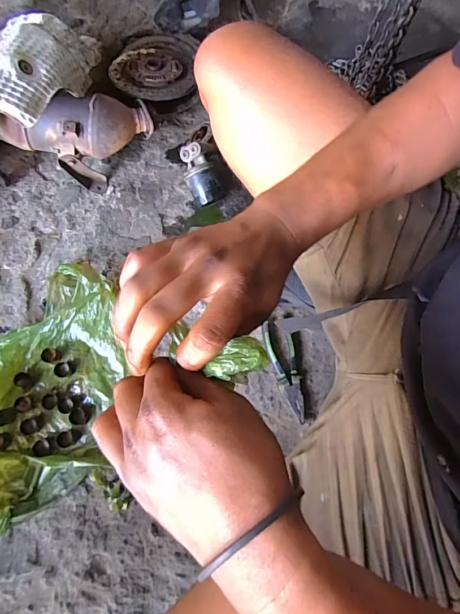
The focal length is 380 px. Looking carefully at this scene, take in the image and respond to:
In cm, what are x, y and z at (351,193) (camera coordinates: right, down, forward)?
(9.6, -9.1, 29.6)

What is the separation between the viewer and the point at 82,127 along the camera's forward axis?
2.223 feet

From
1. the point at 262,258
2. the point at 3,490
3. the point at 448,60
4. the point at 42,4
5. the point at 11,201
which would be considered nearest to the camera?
the point at 262,258

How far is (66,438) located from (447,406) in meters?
0.60

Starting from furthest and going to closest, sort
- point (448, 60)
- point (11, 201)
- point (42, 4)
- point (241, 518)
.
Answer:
point (42, 4) → point (11, 201) → point (448, 60) → point (241, 518)

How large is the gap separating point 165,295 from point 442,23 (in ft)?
3.76

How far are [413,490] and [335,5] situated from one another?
1096 millimetres

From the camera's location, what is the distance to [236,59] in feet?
1.29

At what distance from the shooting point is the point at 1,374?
0.68m

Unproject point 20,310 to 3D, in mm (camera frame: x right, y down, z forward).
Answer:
(-408, 5, 738)

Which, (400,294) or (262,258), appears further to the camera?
(400,294)

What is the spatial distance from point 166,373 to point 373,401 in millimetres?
249

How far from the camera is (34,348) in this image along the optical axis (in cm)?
70.1

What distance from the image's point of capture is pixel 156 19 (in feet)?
2.63

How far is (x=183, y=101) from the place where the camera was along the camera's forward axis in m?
0.78

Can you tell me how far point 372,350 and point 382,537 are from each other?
17.3cm

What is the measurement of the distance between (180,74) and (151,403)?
77.9cm

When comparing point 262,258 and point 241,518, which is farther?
point 262,258

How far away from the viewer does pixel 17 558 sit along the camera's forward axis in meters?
0.65

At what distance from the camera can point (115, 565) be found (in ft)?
2.13

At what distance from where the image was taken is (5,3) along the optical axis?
0.86 meters

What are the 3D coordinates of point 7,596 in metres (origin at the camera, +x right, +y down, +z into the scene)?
(-0.355, 0.456, 0.644)

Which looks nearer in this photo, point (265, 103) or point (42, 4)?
point (265, 103)
